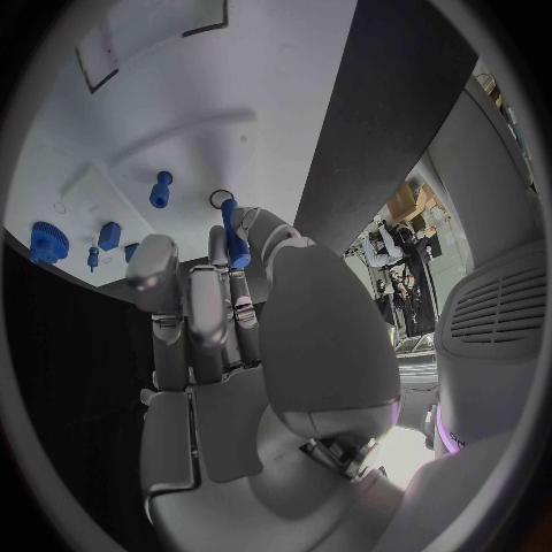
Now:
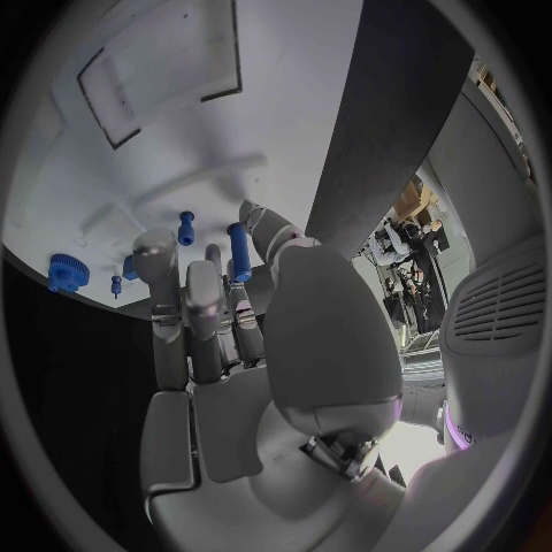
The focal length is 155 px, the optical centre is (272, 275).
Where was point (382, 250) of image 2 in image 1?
[375, 251]
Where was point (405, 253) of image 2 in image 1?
[397, 256]
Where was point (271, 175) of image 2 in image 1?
[261, 137]
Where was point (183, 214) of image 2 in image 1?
[160, 174]
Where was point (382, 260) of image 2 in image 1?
[374, 261]
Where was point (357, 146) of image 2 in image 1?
[357, 120]
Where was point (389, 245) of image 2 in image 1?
[382, 247]
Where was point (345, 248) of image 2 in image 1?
[339, 241]
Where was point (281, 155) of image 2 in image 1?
[272, 115]
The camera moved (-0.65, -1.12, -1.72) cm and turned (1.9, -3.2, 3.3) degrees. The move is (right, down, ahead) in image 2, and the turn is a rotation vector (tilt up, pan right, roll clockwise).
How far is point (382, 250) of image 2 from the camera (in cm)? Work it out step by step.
Same point in image 1: (375, 251)
Lens distortion: too large to triangulate
Depth: about 211.4 cm
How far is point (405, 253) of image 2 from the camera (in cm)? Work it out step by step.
Same point in image 1: (397, 256)
Lens distortion: too large to triangulate
Depth: about 183.9 cm
